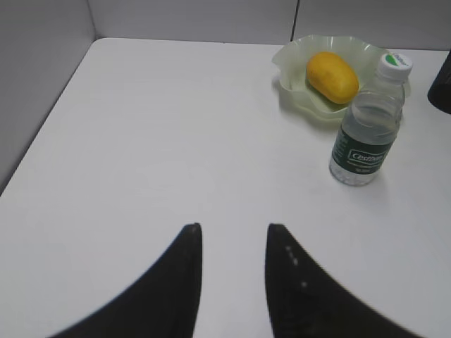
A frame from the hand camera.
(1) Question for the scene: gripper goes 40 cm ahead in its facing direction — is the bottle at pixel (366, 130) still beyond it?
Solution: no
